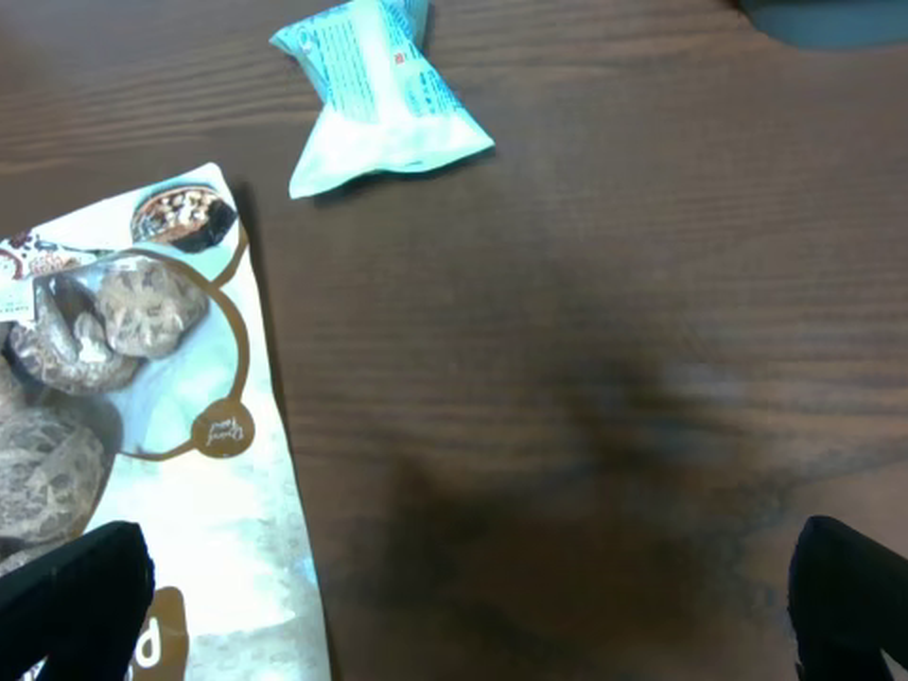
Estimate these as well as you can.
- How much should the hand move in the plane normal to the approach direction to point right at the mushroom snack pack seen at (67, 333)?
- The in-plane displacement from the gripper axis to the mushroom snack pack seen at (67, 333) amounts to 13.7 centimeters left and 2.5 centimeters down.
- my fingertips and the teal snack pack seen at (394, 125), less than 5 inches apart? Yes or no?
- No.
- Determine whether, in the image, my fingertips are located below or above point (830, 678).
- In the image, the fingertips are above point (830, 678).
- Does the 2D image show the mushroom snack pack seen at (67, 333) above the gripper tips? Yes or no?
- Yes.
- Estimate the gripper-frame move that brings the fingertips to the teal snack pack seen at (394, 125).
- Measured from the fingertips in gripper coordinates, the teal snack pack seen at (394, 125) lies 1.9 centimeters left, 4.0 centimeters up and 19.9 centimeters forward.
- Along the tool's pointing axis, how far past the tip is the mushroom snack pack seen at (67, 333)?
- 13.3 centimeters ahead.
